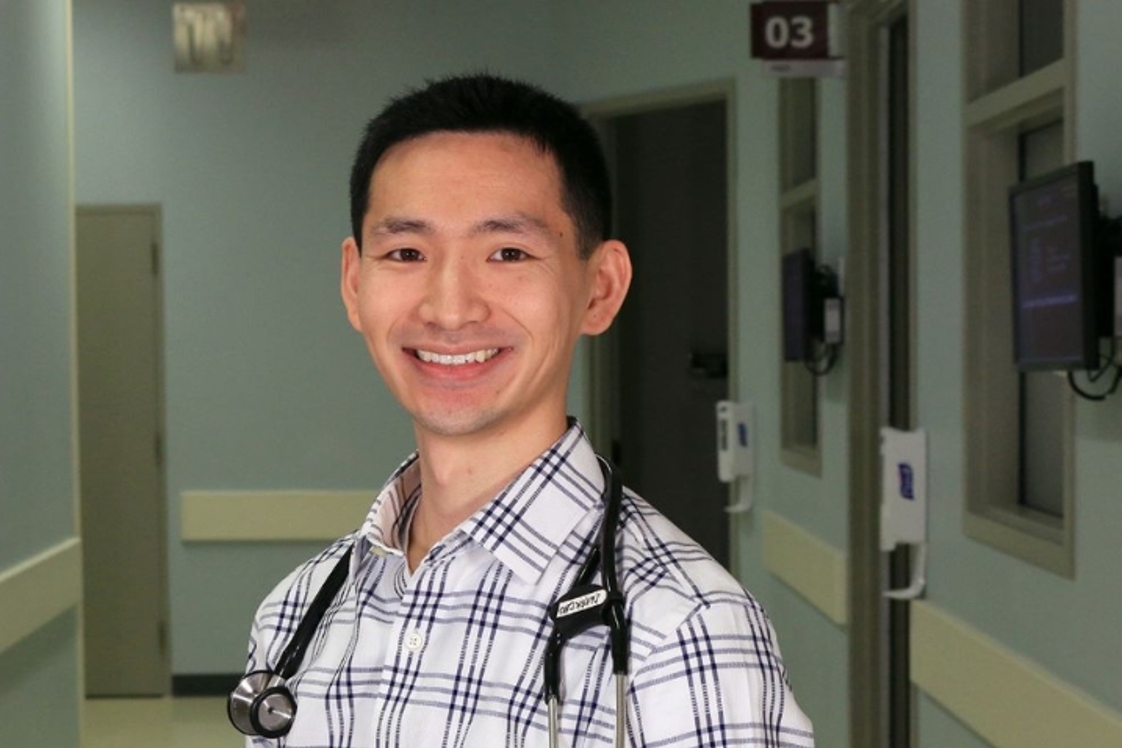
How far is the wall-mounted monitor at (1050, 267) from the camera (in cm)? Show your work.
Endpoints: (1053, 170), (1060, 371)
Real size: about 33.9 cm
Apparent size = sqrt((1060 - 1053)^2 + (371 - 170)^2) = 201 px
Focal length: about 1660 px
Depth = focal length * real size / apparent size = 1660 * 33.9 / 201 = 280.0 cm
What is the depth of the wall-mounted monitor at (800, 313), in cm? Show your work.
Endpoints: (800, 249), (800, 363)
Real size: about 35.1 cm
Apparent size = 363 - 249 = 114 px
Depth = focal length * real size / apparent size = 1660 * 35.1 / 114 = 511.1 cm
